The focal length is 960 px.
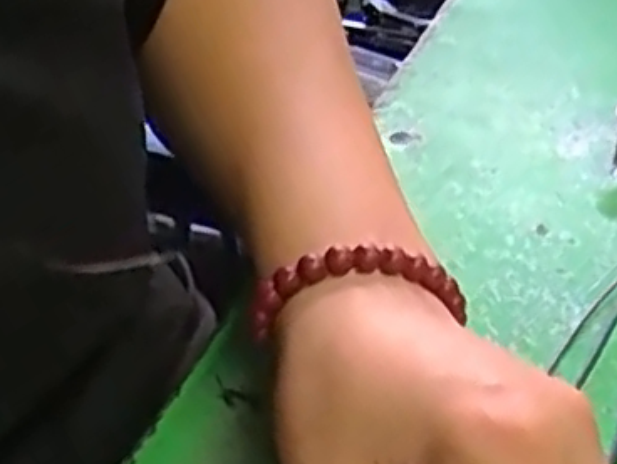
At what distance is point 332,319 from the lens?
9.77 inches

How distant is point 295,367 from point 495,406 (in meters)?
0.06

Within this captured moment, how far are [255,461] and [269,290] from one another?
0.06 m

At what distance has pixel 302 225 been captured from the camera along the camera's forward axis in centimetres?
27.2

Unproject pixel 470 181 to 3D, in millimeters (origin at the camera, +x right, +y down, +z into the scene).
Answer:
(65, -20, 384)

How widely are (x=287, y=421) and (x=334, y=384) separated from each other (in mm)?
16

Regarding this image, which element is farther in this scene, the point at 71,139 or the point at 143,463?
the point at 143,463

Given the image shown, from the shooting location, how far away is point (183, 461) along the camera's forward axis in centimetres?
28.5

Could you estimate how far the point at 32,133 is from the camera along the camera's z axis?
0.21m

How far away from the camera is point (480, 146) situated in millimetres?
404

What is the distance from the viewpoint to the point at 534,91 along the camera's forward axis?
1.478 feet

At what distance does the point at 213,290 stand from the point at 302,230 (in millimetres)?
166

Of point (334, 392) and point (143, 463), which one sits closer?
point (334, 392)

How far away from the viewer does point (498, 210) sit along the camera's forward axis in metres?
0.37

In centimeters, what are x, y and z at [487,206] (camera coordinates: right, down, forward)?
(7.0, -1.0, 37.2)

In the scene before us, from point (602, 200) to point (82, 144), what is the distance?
226 millimetres

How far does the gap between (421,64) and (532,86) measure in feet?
0.18

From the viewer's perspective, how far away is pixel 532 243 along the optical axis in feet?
1.17

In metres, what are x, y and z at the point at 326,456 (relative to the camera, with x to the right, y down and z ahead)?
(0.004, 0.054, 0.227)

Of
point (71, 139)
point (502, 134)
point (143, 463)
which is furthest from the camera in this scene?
point (502, 134)

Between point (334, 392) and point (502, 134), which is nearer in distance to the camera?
point (334, 392)

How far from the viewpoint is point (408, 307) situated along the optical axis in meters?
0.25

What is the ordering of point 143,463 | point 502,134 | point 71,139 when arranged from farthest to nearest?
point 502,134, point 143,463, point 71,139
